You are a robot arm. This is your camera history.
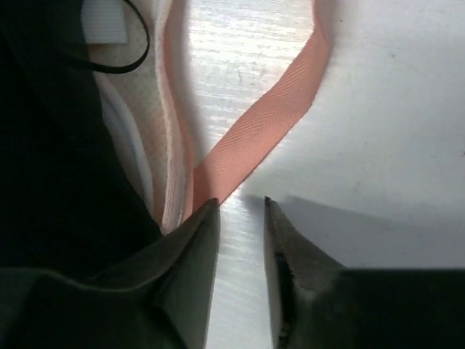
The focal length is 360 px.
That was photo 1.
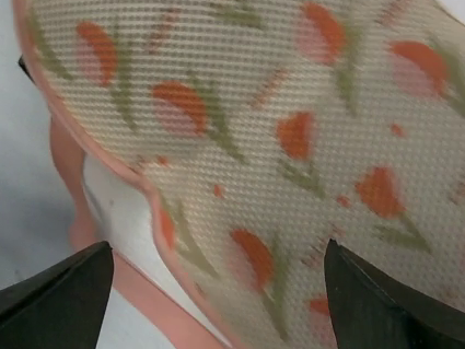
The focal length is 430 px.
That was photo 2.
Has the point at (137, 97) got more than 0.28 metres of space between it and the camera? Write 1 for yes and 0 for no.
0
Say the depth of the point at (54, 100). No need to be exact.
0.20 metres
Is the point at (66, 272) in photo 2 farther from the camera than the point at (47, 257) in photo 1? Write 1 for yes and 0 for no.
0
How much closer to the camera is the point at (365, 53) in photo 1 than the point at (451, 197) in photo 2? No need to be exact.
0.04 metres
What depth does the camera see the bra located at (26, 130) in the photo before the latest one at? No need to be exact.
0.16 metres
